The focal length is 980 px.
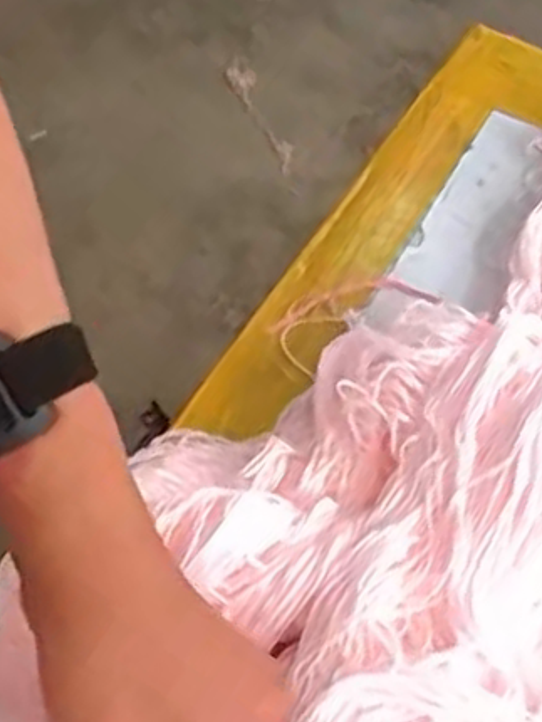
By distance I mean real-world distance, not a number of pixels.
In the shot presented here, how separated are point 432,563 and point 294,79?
133.5cm

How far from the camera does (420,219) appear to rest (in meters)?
0.564

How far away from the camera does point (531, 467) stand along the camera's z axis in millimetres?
401

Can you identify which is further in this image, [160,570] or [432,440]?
[432,440]

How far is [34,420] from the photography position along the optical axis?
1.079 feet

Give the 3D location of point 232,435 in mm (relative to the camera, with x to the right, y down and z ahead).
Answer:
(-17, 35, 490)

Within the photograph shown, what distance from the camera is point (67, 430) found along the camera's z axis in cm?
33.6

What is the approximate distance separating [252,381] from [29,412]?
189 millimetres

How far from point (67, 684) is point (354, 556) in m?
0.121

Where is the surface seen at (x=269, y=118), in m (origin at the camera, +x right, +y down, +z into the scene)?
(-0.004, -0.398, 1.597)

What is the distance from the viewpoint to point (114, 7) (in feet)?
6.116

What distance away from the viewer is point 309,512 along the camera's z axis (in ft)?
1.378

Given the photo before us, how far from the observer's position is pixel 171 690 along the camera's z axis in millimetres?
331

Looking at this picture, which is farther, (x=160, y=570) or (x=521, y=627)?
(x=521, y=627)

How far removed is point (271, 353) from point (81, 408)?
187mm

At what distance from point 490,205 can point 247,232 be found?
93.6 centimetres

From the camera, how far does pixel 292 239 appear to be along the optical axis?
1437mm

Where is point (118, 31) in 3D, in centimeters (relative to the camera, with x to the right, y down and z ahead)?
(-28.5, -61.6, 182.7)

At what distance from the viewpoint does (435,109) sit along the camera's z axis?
0.610 metres

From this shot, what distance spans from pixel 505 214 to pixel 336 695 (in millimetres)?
317
